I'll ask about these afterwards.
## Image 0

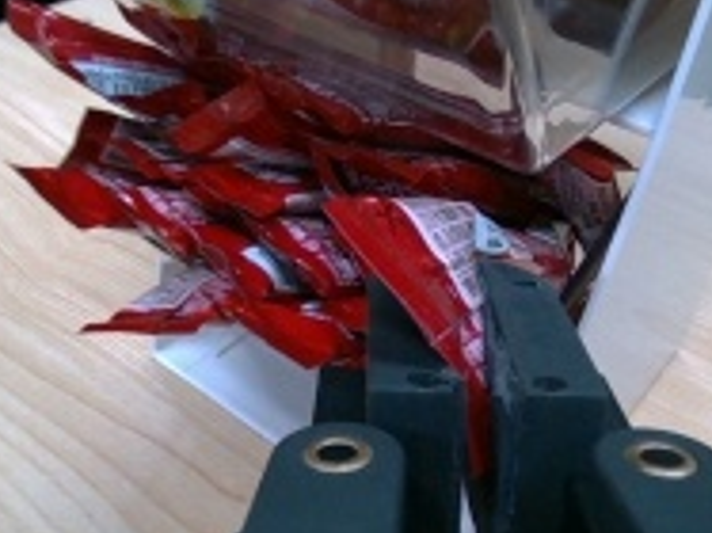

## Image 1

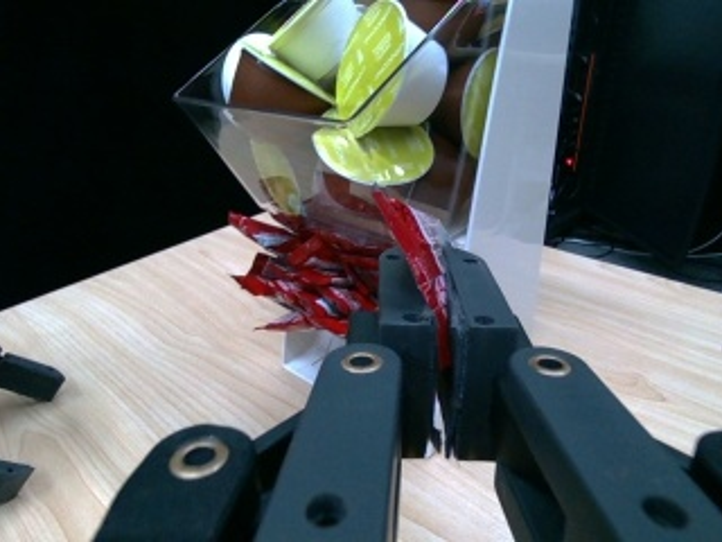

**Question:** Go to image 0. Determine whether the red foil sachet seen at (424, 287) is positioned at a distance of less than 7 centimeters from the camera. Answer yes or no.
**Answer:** no

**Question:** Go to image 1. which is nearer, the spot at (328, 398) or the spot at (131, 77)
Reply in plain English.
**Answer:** It looks like the spot at (328, 398) is nearer.

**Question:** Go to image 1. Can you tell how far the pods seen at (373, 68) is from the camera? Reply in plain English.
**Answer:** I'd estimate 20.4 centimeters.

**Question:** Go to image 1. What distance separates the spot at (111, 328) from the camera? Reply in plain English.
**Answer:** Looks like 43.5 centimeters.

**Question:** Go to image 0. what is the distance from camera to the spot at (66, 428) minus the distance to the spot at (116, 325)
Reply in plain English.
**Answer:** The gap is 9.6 centimeters.

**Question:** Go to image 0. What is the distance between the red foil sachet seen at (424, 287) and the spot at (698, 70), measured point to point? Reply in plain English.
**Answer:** Around 8.7 centimeters.

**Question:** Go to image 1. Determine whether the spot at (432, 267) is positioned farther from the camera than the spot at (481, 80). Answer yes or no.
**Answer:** no

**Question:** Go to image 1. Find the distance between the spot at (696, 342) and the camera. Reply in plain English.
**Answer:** Around 36.4 centimeters.

